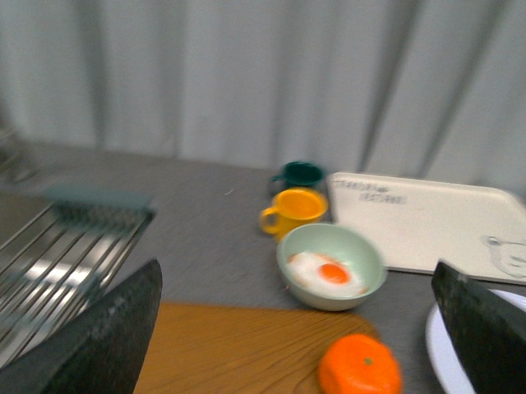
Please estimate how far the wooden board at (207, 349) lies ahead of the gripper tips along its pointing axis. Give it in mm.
About 147 millimetres.
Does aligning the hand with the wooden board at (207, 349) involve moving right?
Nope.
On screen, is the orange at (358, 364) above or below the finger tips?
Below.
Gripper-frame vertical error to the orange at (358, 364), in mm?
202 millimetres down.
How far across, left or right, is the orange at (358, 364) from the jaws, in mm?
77 millimetres to the right.
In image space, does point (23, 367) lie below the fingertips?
Yep.
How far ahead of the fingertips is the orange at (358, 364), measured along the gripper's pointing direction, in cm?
About 10.1 centimetres.
